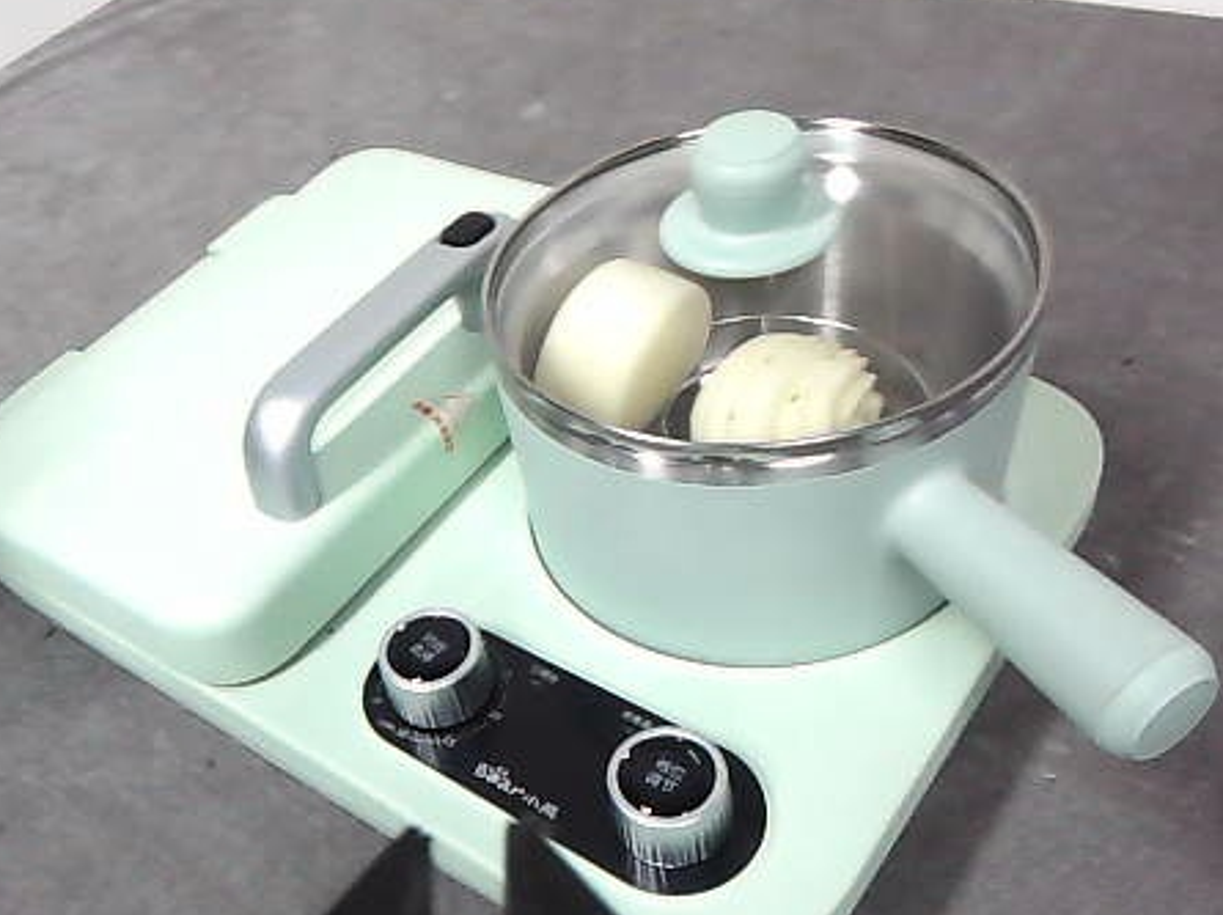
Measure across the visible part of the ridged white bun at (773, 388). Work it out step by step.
Real span ~ 5.2 cm
Endpoints: (699, 388), (878, 388)
Span in the image = 878 - 699 = 179 px
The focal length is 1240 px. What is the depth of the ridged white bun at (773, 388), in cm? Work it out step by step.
Depth = focal length * real span / span in the image = 1240 * 5.2 / 179 = 36.0 cm
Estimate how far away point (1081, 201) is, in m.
0.590
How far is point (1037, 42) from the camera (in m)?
0.693
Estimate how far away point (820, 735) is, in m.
0.357
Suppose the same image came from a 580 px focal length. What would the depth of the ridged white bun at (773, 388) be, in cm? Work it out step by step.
Depth = focal length * real span / span in the image = 580 * 5.2 / 179 = 16.8 cm
